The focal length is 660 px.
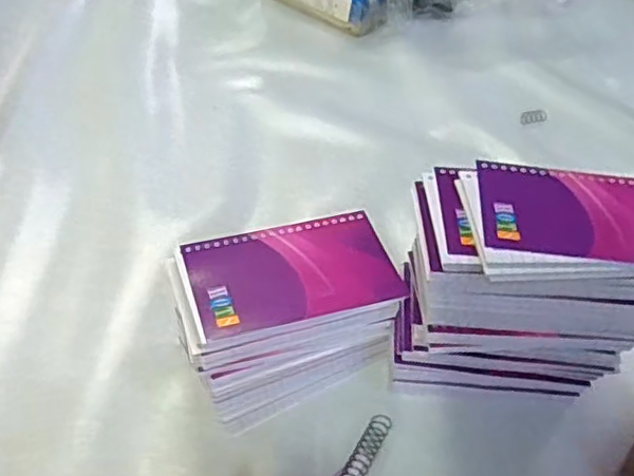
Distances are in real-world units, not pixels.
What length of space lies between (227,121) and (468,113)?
25.9cm

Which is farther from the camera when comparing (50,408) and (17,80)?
(17,80)

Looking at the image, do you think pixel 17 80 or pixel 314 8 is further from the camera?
pixel 314 8

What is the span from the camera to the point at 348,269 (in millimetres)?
429

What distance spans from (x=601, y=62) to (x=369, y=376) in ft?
1.744

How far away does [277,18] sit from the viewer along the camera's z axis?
0.819m

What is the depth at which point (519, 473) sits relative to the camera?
0.444m

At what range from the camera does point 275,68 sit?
2.420 ft

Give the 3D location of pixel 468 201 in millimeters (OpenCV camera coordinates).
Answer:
(95, -23, 418)

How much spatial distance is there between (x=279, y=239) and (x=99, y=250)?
0.183 meters

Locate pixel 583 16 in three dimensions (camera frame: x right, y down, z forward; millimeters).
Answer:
(346, -289, 868)

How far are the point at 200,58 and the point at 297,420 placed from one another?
43.6 centimetres

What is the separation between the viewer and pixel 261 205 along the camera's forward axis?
59.2cm

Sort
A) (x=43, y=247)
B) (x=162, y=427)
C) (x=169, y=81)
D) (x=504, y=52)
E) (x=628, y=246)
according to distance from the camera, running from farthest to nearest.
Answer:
(x=504, y=52) > (x=169, y=81) > (x=43, y=247) > (x=162, y=427) > (x=628, y=246)

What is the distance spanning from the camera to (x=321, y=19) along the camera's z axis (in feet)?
2.715

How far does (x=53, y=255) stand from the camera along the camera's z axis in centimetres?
53.2

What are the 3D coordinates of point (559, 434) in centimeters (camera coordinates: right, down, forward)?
(16.6, 13.5, 46.5)

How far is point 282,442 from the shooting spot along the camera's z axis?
45.0 centimetres

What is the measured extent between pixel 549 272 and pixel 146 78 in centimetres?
48.6

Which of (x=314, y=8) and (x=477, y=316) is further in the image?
(x=314, y=8)

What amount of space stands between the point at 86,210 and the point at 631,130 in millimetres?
572

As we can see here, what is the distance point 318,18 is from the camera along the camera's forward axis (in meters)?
0.828

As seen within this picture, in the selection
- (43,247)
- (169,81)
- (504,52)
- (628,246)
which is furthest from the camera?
(504,52)
